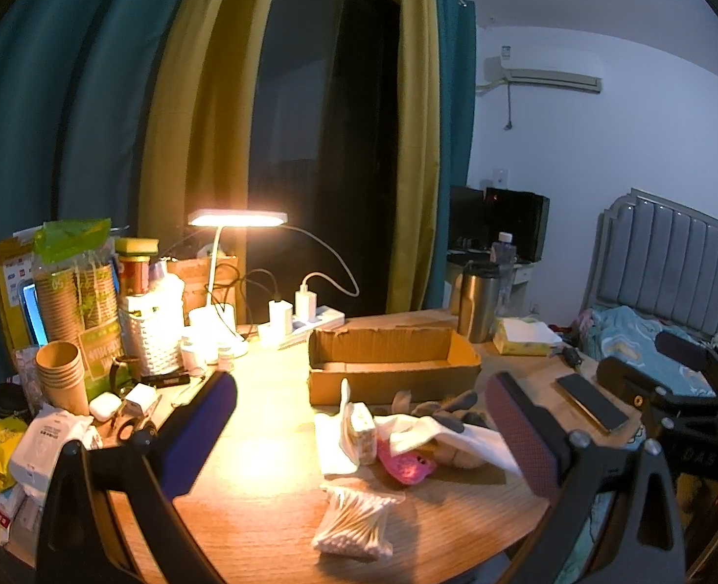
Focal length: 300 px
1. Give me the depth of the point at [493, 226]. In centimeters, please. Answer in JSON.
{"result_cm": 186.8}
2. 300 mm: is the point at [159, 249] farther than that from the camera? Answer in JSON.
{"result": true}
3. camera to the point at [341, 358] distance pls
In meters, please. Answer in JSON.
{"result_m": 0.514}
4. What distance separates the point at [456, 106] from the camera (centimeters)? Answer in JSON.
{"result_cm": 147.8}
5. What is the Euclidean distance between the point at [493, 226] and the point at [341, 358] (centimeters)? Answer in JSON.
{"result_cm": 174.6}
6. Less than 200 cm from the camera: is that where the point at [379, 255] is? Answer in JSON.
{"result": true}
